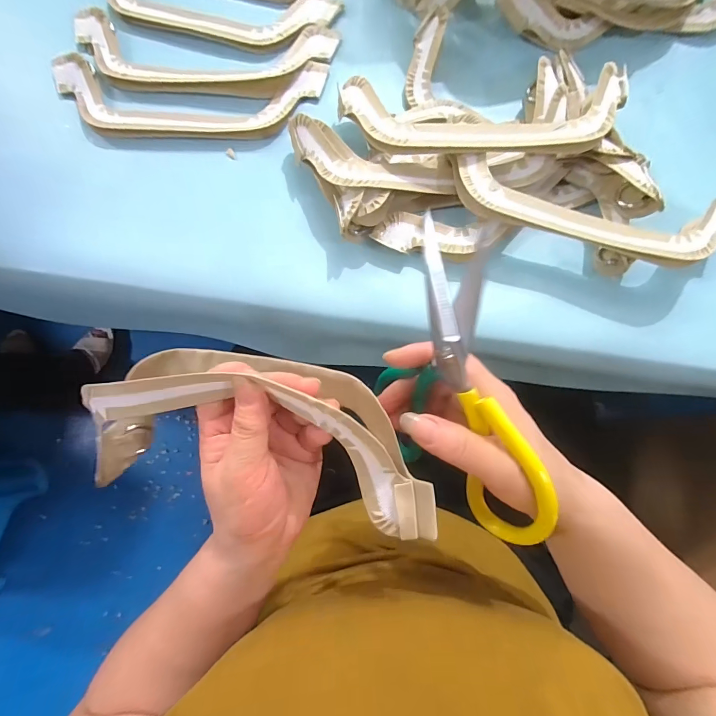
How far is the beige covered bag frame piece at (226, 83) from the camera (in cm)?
36.4
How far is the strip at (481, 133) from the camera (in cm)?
31.0
